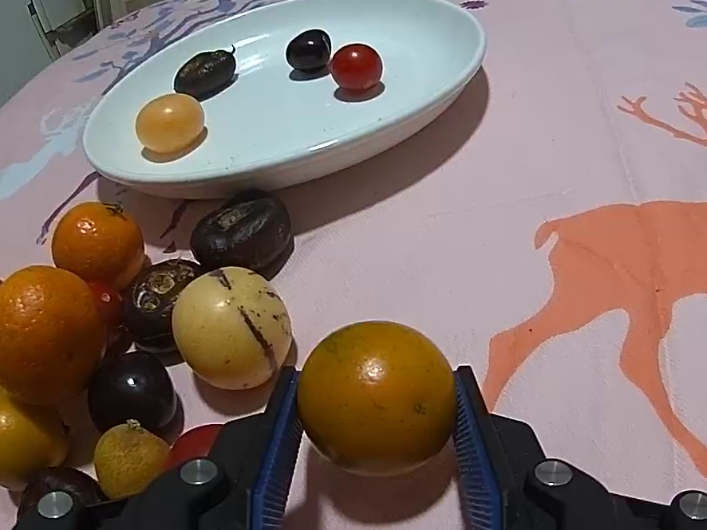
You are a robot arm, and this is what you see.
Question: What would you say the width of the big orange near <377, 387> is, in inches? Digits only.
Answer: 1.4

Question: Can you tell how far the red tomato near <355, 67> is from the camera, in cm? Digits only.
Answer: 26.6

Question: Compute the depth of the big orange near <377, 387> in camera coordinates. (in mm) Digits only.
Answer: 102

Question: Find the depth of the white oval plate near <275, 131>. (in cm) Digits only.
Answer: 26.9

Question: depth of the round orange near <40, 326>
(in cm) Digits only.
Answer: 12.2

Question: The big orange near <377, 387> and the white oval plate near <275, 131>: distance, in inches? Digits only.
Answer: 8.0

